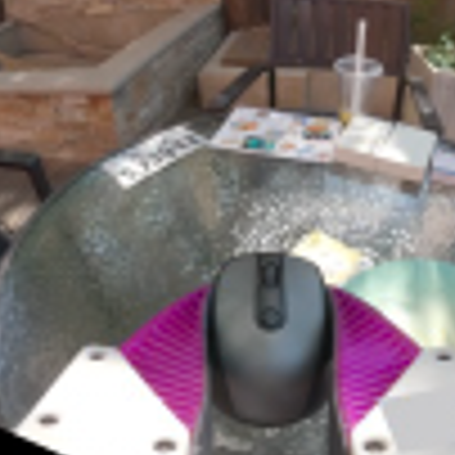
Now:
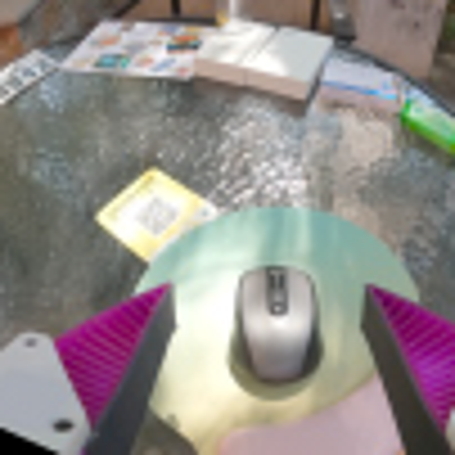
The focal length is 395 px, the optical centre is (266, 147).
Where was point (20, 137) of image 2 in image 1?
[180, 199]
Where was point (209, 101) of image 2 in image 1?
[347, 182]
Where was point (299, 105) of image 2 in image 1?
[416, 186]
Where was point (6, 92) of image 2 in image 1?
[160, 159]
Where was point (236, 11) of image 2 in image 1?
[358, 108]
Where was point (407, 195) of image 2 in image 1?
out of view
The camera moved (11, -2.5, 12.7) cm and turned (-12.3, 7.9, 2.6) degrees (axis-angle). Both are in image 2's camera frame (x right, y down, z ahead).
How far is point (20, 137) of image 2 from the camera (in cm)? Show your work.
Same point in image 1: (180, 199)
Lens distortion: too large to triangulate
Depth by eye ≈ 41.0 cm
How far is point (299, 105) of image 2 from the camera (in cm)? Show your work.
Same point in image 1: (416, 186)
Lens distortion: too large to triangulate
Depth by eye ≈ 46.5 cm
